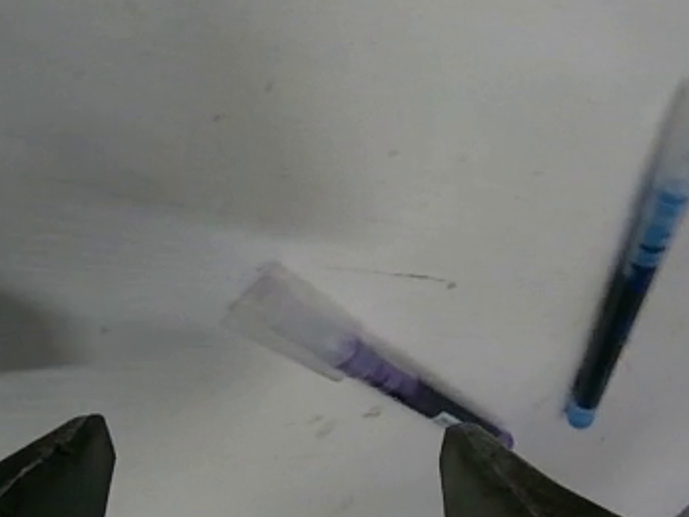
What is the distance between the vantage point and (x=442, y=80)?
158 millimetres

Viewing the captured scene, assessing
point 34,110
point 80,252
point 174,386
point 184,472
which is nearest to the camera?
point 34,110

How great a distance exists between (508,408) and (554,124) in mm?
122

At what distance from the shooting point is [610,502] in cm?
40.9

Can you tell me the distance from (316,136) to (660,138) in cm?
10.2

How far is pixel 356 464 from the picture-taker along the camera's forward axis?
24.7 centimetres

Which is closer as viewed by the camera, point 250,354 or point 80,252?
point 80,252

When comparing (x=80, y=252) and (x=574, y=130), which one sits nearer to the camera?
(x=80, y=252)

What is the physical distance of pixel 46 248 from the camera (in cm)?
13.7

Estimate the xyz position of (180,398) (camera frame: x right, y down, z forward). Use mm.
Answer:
(-39, 33, 182)

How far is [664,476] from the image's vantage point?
16.65 inches

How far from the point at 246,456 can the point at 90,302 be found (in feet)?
0.268

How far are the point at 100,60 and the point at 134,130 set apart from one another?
1.4cm

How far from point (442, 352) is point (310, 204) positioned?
0.082 m

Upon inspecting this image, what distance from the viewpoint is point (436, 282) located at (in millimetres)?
201

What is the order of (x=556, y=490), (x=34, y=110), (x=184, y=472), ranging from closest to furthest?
(x=556, y=490), (x=34, y=110), (x=184, y=472)

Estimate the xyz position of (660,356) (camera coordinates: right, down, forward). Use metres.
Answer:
(0.121, 0.038, 0.305)

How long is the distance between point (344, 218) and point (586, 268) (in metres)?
0.095

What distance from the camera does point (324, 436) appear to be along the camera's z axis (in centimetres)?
22.5

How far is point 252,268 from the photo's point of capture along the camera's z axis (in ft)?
0.544

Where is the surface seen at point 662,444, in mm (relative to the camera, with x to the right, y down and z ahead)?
(154, 90, 381)

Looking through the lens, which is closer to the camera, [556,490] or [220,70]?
[556,490]

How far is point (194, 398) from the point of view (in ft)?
0.607
